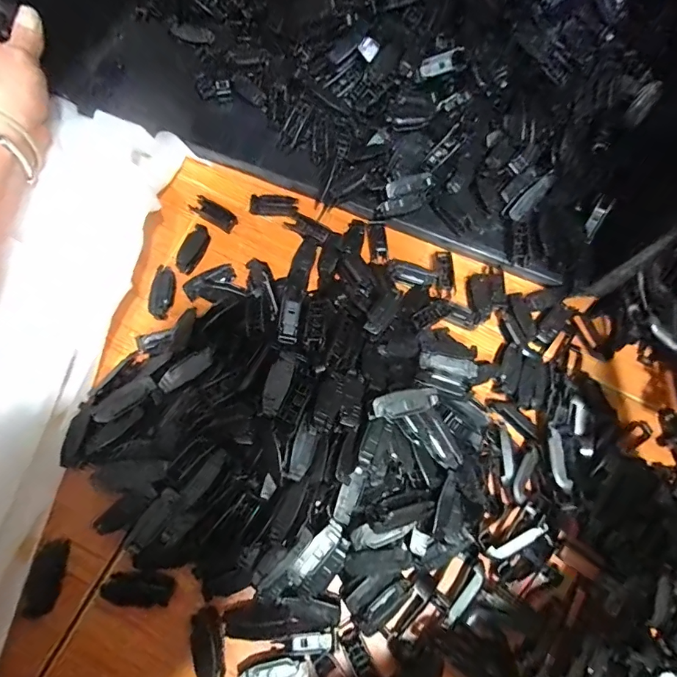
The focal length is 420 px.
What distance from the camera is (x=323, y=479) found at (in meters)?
0.296

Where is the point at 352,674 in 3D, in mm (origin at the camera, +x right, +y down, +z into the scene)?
(10, 244, 303)

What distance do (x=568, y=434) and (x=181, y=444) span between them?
31.9cm

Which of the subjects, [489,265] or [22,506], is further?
[489,265]

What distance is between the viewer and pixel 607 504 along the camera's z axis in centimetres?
35.1

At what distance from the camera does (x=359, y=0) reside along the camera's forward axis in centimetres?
40.0

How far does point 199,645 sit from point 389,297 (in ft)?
0.975

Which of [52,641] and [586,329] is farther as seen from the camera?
[586,329]

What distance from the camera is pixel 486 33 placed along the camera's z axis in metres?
0.398

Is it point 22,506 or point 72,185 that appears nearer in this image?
point 22,506

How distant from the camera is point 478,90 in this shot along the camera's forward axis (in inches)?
16.13

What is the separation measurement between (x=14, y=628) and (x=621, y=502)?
0.470m

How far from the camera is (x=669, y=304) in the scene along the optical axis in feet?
1.281

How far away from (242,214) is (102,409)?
0.732ft

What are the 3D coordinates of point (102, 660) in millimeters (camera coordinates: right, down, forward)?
(-170, 232, 299)

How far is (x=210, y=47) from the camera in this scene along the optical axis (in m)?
0.451

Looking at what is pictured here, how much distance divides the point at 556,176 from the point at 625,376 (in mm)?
208

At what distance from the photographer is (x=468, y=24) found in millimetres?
394

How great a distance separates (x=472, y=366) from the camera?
355 millimetres

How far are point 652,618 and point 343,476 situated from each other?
0.861 ft

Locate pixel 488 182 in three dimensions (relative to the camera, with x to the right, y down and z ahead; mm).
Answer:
(151, -157, 420)
